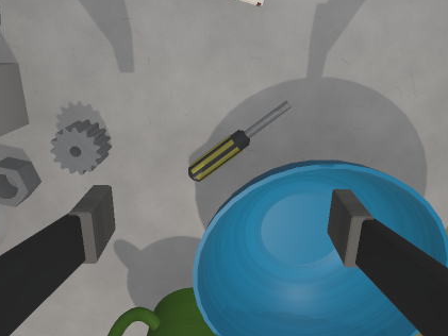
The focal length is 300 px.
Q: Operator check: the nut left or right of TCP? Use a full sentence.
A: To center on the nut, the arm must translate left.
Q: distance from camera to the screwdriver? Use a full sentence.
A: The camera's distance to the screwdriver comes out to 22.0cm.
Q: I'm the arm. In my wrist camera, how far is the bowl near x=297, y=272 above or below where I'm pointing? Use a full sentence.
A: In the gripper's frame, the bowl sits relative to its pointing line, up or down, at 11.6cm down.
